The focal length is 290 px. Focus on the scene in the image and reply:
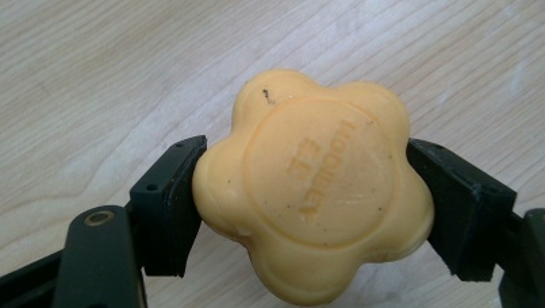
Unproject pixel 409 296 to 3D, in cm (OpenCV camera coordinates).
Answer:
(6.6, 6.9, 14.0)

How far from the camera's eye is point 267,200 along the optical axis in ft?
0.214

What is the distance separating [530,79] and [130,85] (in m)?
0.190

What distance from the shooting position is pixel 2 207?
0.140 meters

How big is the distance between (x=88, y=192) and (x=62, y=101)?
4.5cm

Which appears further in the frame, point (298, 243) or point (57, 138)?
point (57, 138)

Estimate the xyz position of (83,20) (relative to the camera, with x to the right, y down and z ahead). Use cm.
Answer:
(-8.9, -6.2, 13.7)

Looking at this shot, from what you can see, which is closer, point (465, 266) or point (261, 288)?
point (465, 266)

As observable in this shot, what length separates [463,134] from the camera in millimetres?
139

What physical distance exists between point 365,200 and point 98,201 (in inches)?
5.08

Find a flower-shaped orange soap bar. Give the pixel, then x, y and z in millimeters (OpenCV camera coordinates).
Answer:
(313, 184), at (9, 7, 65)

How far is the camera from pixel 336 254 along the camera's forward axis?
0.064m

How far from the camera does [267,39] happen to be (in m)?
0.138

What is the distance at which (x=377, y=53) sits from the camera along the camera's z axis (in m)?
0.138

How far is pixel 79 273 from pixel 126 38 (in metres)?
0.120

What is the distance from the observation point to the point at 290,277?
0.065 metres

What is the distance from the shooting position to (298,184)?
0.065m
